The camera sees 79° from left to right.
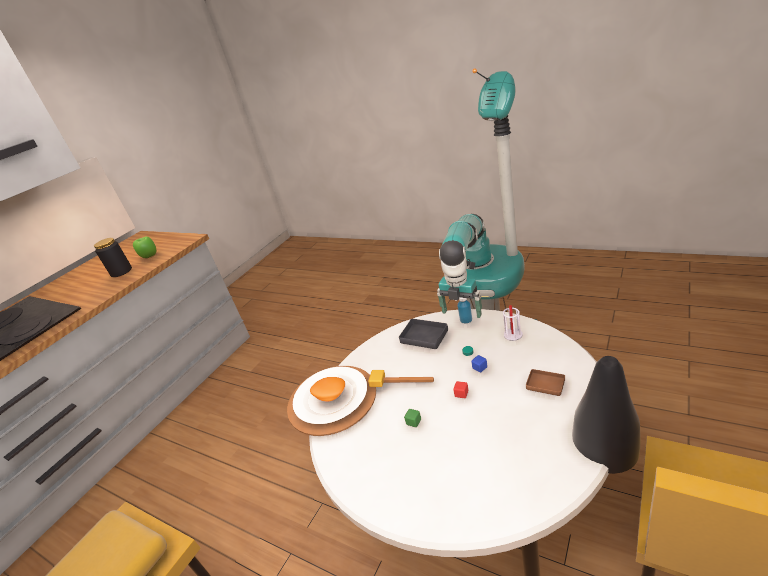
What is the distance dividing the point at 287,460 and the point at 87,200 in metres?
2.286

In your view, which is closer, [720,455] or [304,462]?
[720,455]

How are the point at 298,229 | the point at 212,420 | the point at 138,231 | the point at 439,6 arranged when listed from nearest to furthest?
the point at 212,420, the point at 439,6, the point at 138,231, the point at 298,229

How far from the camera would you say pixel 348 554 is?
2031mm

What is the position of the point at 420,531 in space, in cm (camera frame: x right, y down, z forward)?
(10.3, 69.0, 130.9)

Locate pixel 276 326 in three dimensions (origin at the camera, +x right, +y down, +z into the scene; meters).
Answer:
(-0.858, 0.307, 3.688)

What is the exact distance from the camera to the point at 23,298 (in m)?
2.937

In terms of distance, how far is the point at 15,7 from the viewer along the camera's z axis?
285.8cm

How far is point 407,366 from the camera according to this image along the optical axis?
1894 mm

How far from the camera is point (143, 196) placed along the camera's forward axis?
144.60 inches

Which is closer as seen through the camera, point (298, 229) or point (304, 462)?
point (304, 462)

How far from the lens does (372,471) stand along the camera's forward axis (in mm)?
1510

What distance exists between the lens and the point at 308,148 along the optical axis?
4364 mm

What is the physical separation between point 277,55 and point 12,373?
3074 millimetres

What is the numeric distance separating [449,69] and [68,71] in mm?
2630

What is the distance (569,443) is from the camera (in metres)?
1.438

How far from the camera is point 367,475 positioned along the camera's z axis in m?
1.501

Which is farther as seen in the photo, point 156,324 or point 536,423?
point 156,324

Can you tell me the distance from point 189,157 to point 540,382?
3554 millimetres

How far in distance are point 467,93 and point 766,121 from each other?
5.964 ft

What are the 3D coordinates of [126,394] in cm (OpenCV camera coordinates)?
(-156.8, 64.8, 281.4)

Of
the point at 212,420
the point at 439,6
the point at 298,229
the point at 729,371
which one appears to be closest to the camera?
the point at 729,371

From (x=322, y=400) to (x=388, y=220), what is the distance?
287.8 centimetres
